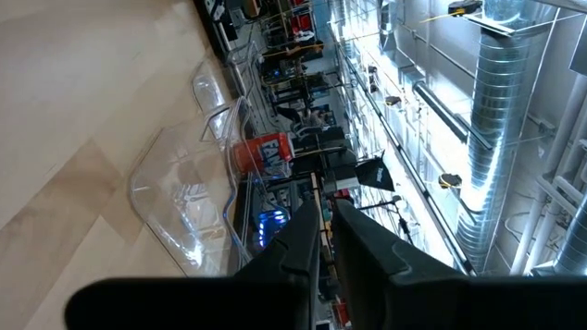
Which has more distance from the camera: the spot at pixel (113, 126) or the spot at pixel (384, 31)? Answer in JSON.
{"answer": "spot at pixel (384, 31)"}
Can you tell how far the spot at pixel (272, 62) is from the camera? Report lengths in feet. Answer in JSON.
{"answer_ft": 13.0}
Find the distance between the spot at pixel (403, 47) and the camera. Report lengths in feet. Answer in JSON.
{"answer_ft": 14.2}
